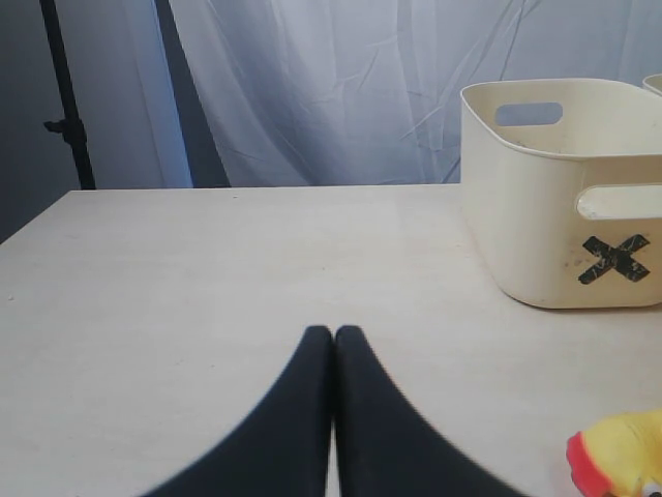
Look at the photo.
### Which horizontal and vertical shift centers the end effector on the rubber chicken @ (614, 456)?
right 0.153 meters, down 0.143 meters

### What's the remaining forward stroke to the rubber chicken @ (614, 456)?
0.117 meters

